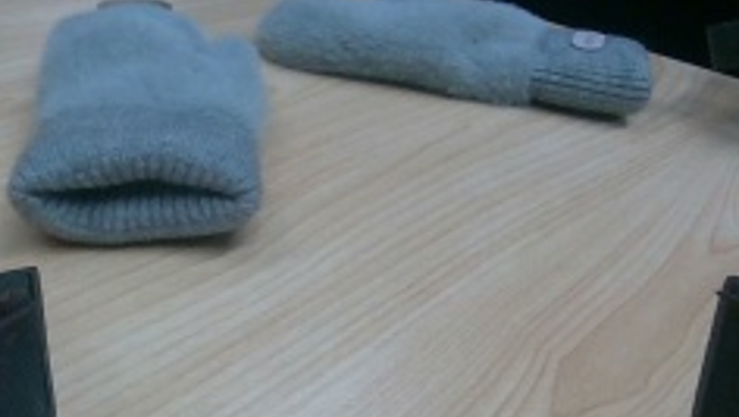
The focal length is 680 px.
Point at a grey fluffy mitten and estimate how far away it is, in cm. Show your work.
Pixel: (458, 48)
Opposite edges: (267, 14), (650, 78)
Span in the image = √((650 − 267)² + (78 − 14)²) = 388 px
Real span ≈ 21.2 cm
Distance = focal length × real span ÷ span in the image = 680 × 21.2 ÷ 388 = 37.2 cm
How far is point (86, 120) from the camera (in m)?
0.235
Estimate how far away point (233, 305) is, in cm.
21.5
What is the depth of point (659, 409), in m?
0.192
